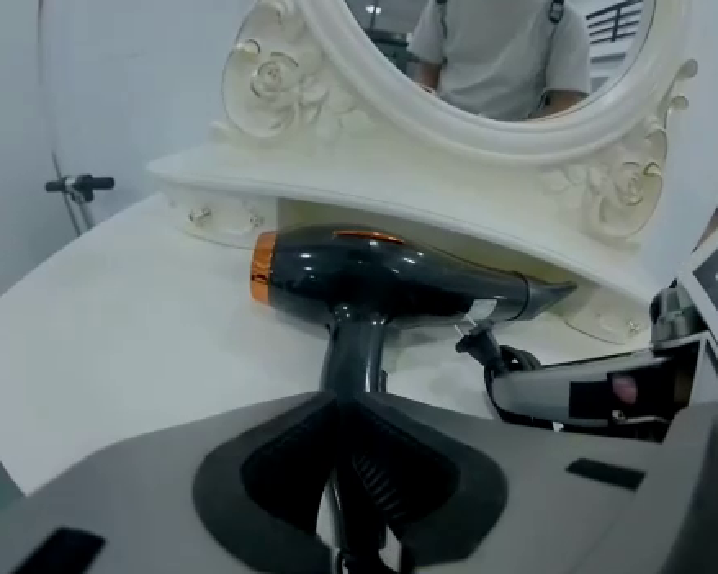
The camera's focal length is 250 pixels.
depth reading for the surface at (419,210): 22 cm
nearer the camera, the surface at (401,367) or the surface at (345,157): The surface at (401,367)
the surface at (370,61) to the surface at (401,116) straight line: 7 cm
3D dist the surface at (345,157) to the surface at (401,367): 26 cm
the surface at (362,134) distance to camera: 28 cm
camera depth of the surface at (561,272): 24 cm
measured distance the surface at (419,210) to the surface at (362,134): 14 cm
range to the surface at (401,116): 25 cm
